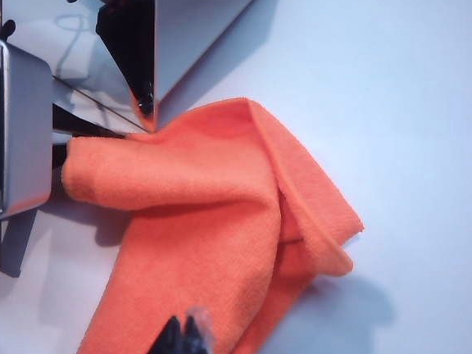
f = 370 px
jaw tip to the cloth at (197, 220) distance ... 13.3 cm
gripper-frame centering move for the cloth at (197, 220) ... left 0.6 cm; down 6.0 cm
